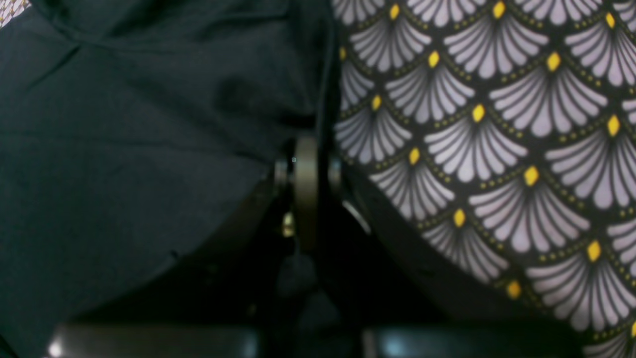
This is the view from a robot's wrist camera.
Q: I want the one farther from the camera, the T-shirt seen at x=123, y=124 or point x=536, y=81.
1. the T-shirt seen at x=123, y=124
2. point x=536, y=81
A: 1
Q: I want the one farther from the camera, the table seen at x=497, y=124 or point x=343, y=15.
1. the table seen at x=497, y=124
2. point x=343, y=15
A: 2
Q: I want the one farther from the camera, point x=599, y=308 or point x=96, y=48.
1. point x=96, y=48
2. point x=599, y=308
A: 1
Q: I want the one farther from the camera, point x=608, y=335 or point x=200, y=195.
1. point x=608, y=335
2. point x=200, y=195
A: 2
Q: depth of point x=598, y=217
1. 29 millimetres
2. 49 millimetres
3. 84 millimetres
A: 3
Q: Give an estimate of the distance between the T-shirt seen at x=123, y=124 and the table seen at x=497, y=124.
1. 288 millimetres
2. 186 millimetres
A: 2
